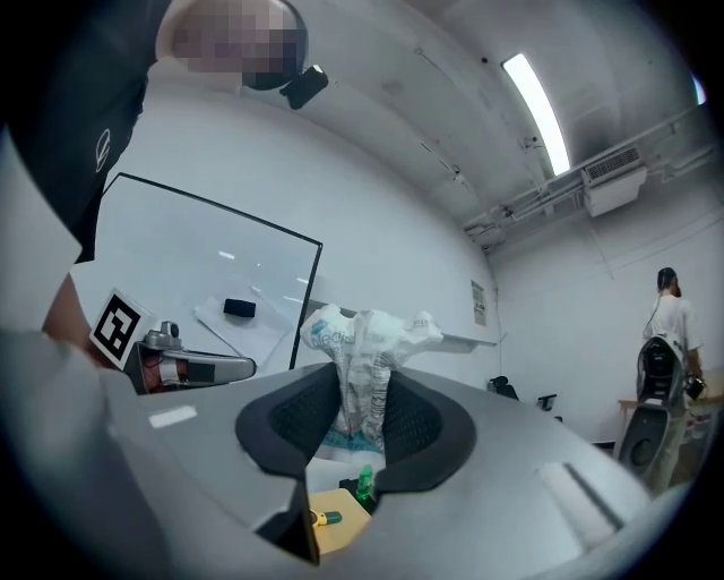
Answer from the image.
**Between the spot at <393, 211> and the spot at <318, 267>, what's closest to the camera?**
The spot at <318, 267>

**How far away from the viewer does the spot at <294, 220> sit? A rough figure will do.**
0.9 m

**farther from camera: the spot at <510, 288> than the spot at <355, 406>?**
Yes

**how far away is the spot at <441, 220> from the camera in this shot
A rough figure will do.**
2.0 m

